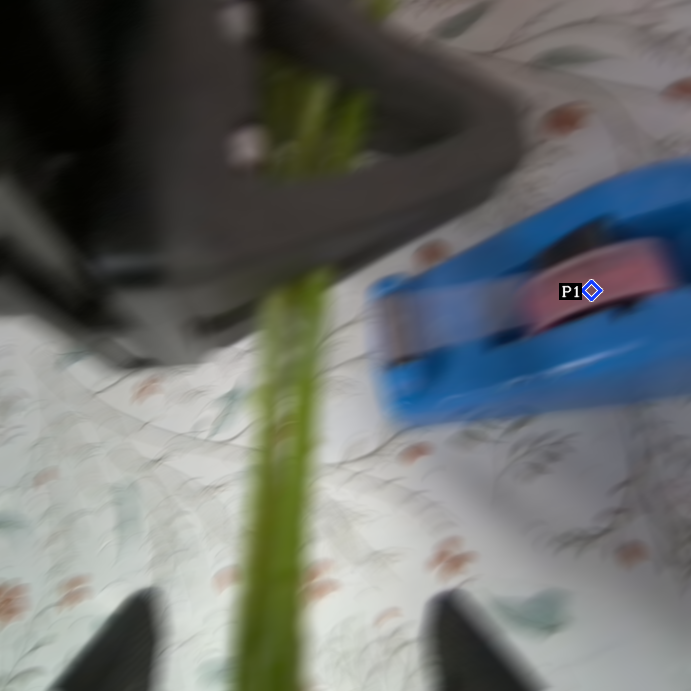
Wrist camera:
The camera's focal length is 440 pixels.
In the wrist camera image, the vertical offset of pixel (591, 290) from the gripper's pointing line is 5 cm up.
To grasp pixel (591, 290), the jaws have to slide right.
